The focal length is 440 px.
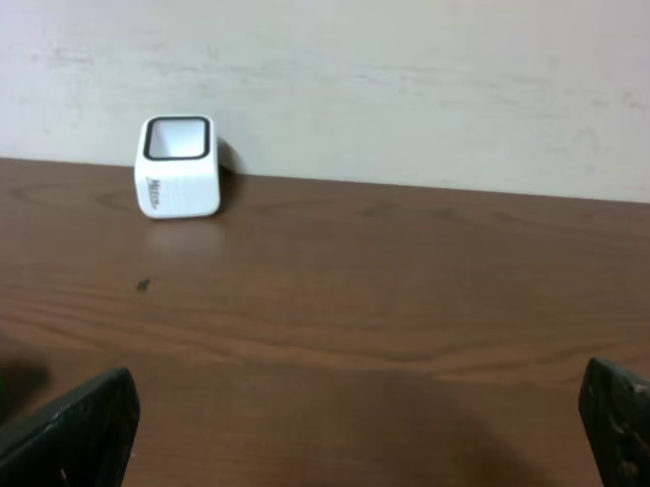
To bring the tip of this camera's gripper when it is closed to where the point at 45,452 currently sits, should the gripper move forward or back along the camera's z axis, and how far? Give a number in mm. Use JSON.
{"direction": "back", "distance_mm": 21}

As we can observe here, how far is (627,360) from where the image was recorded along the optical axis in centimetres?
32.7

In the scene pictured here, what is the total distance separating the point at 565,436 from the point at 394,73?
1.419 ft

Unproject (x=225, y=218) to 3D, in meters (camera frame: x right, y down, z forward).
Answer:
(-0.114, -0.029, 0.516)

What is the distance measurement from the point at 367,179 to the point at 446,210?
0.413 ft

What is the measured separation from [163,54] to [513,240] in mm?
485

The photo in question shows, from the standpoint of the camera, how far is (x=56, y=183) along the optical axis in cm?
59.3

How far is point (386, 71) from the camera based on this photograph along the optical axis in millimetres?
538

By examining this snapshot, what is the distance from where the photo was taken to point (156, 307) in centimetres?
37.8

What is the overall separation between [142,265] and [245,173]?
0.243 metres

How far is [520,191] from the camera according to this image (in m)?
0.594

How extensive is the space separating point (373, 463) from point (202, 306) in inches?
7.70

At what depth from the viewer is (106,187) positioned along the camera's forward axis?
583 mm

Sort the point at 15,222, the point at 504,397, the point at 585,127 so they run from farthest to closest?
1. the point at 585,127
2. the point at 15,222
3. the point at 504,397

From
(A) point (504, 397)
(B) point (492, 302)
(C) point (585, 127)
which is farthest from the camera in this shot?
(C) point (585, 127)

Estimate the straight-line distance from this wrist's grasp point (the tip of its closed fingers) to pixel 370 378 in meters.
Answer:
0.229

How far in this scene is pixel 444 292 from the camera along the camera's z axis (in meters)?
0.400

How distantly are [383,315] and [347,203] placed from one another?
219 mm

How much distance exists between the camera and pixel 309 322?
0.364 meters

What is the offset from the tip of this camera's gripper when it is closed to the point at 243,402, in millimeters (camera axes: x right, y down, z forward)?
(-59, 71, 201)

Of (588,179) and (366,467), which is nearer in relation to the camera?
(366,467)

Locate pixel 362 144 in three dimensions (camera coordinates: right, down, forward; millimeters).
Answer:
(51, -134, 589)

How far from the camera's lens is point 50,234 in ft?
1.572

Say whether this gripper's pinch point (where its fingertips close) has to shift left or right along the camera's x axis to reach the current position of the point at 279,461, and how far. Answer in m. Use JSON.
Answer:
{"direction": "left", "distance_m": 0.032}

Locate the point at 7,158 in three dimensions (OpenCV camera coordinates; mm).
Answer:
(-463, -124, 664)

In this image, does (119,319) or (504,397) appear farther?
(119,319)

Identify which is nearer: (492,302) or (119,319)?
(119,319)
